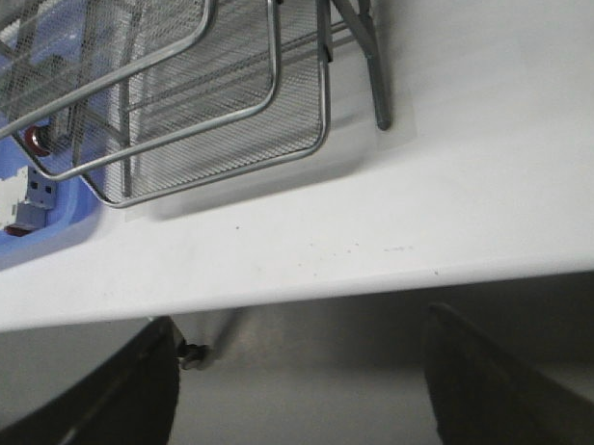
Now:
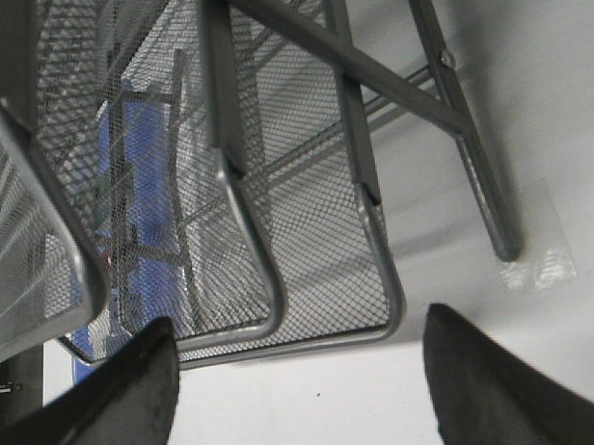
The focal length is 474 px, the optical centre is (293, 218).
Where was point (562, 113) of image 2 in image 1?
[424, 55]
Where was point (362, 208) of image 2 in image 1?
[320, 61]
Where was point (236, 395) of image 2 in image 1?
[158, 242]
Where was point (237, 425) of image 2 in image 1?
[155, 263]
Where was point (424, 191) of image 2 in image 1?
[340, 93]
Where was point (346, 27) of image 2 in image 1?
out of view
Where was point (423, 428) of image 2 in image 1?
[316, 234]
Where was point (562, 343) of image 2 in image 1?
[402, 172]
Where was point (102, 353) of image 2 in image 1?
[69, 169]
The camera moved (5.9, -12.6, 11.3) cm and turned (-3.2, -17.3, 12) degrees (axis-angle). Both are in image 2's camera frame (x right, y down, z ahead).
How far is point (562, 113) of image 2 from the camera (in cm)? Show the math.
In image 1: (424, 55)
Lens distortion: small
Without the rotation = (424, 55) rotated by (3.2, 17.3, -12) degrees = (554, -44)
Parallax in y = -44 - 113 = -157 px
Pixels from centre = -44 - 218 = -262 px
Depth = (focal length * move down - pixels from centre * move ahead) / parallax = (474 * (-12.6) - (-262) * 11.3) / (-157) = (-5972.4 - (-2960.6)) / (-157) = -3011.8 / (-157) = 19.2 cm
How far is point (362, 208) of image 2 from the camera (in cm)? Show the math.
In image 1: (320, 61)
Lens distortion: small
Without the rotation = (320, 61) rotated by (3.2, 17.3, -12) degrees = (432, 3)
Parallax in y = 3 - 208 = -205 px
Pixels from centre = 3 - 218 = -215 px
Depth = (focal length * move down - pixels from centre * move ahead) / parallax = (474 * (-12.6) - (-215) * 11.3) / (-205) = (-5972.4 - (-2429.5)) / (-205) = -3542.9 / (-205) = 17.3 cm
